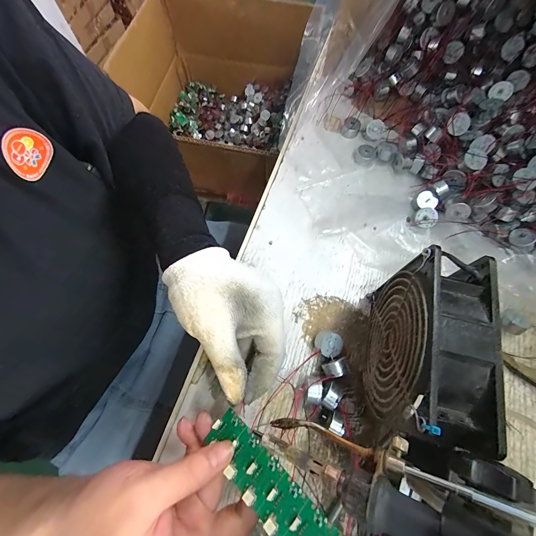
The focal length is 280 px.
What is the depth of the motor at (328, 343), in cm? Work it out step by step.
Edges: (314, 344), (343, 344)
Actual span: about 2.8 cm
Span in pixels = 343 - 314 = 29 px
Depth = focal length * actual span / span in pixels = 280 * 2.8 / 29 = 27.0 cm
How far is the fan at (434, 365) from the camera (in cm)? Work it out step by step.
Edges: (434, 245), (434, 443)
Actual span: about 15.5 cm
Span in pixels = 443 - 245 = 198 px
Depth = focal length * actual span / span in pixels = 280 * 15.5 / 198 = 21.9 cm
